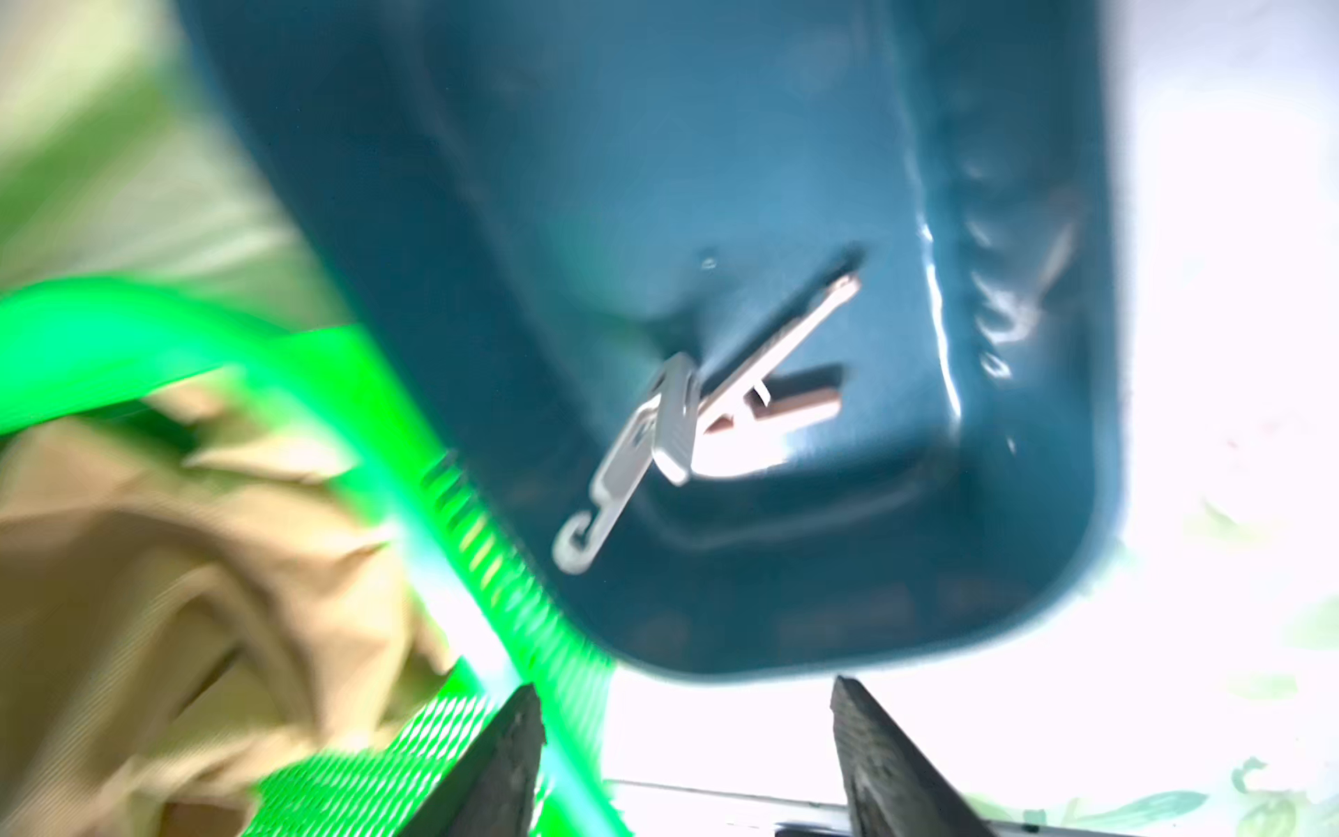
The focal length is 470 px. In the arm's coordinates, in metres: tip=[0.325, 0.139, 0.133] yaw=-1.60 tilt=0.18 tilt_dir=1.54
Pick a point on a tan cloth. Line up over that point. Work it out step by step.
Tan cloth: at (216, 635)
Going straight down, the gripper lands at: (726, 444)
Gap right in the image ≈ -0.230 m
Gap up in the image ≈ -0.091 m
Image right, in the arm's axes = (cos(yaw), sin(yaw)) = (cos(-1.60), sin(-1.60)) = (-0.029, -1.000)
Image up, in the arm's axes = (-sin(yaw), cos(yaw)) = (1.000, -0.029)
Move = gap right × image right + gap up × image up = -0.230 × (-0.029, -1.000) + (-0.091) × (1.000, -0.029) = (-0.084, 0.233) m
New position = tip + move = (0.325, 0.139) + (-0.084, 0.233) = (0.241, 0.372) m
Distance to move = √((-0.084)² + 0.233²) = 0.248 m
Lined up before moving (within 0.02 m)? 0.248 ≥ 0.02, so no
